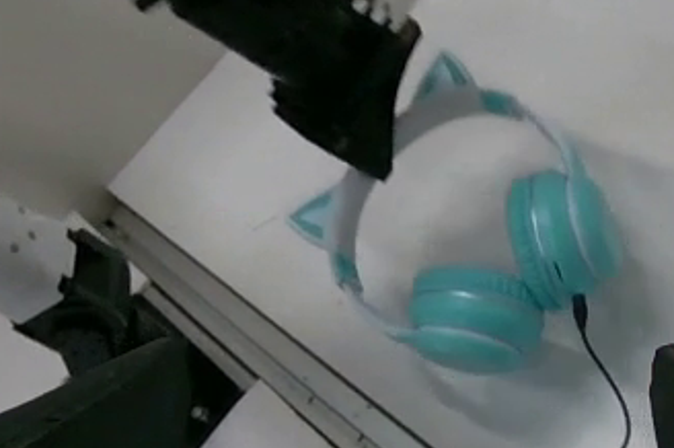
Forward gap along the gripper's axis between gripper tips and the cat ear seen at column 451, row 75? 385 millimetres.
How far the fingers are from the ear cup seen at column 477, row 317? 316 millimetres.
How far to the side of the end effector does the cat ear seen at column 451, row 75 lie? Right by 5 millimetres.
